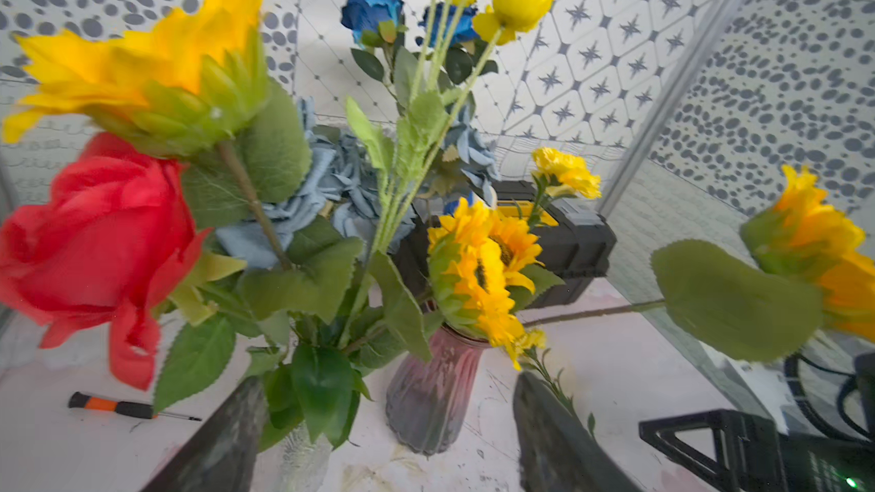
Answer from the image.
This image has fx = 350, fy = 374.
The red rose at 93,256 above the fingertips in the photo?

yes

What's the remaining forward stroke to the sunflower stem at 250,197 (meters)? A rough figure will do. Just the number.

0.09

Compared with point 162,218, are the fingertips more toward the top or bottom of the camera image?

bottom

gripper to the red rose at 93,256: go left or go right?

left

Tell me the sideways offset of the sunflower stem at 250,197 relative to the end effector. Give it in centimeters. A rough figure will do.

7 left

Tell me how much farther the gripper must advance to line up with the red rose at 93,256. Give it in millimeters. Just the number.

28

